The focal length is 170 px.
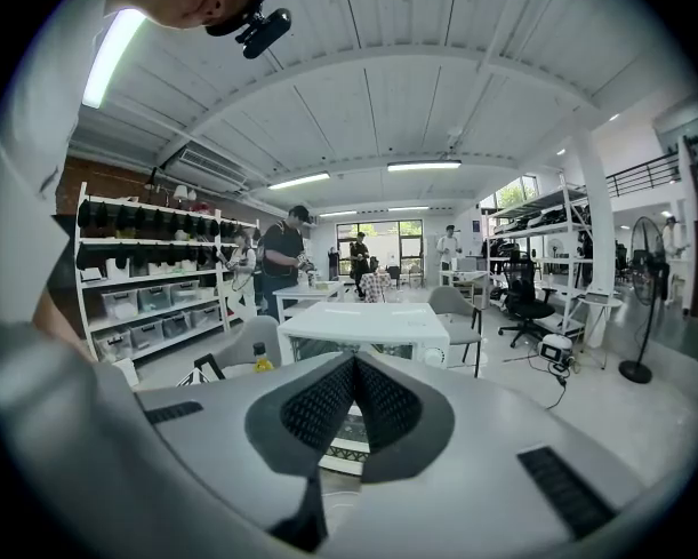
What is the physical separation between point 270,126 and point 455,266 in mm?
3789

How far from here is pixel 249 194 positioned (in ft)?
10.86

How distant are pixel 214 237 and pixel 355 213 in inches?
136.74

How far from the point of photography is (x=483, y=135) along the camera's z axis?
1.58 meters

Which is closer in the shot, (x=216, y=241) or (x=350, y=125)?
(x=350, y=125)

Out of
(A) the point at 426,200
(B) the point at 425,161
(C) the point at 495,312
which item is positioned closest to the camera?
(B) the point at 425,161

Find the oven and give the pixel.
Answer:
(360, 322)

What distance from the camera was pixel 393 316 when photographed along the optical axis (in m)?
0.47

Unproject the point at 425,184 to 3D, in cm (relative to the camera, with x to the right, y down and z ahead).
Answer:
(177.5, -220.7, 344.2)

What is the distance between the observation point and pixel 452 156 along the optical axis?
2217mm

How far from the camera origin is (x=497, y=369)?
4.025 feet

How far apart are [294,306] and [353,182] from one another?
3.03 m

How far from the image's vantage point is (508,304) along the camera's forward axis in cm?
163.3

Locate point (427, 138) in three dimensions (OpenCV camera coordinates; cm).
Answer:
(114.8, -207.3, 192.4)

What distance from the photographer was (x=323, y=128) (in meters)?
1.81

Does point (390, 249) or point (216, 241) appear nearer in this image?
point (216, 241)

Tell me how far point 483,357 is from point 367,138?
3.20 metres

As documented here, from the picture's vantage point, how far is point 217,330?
2456 millimetres
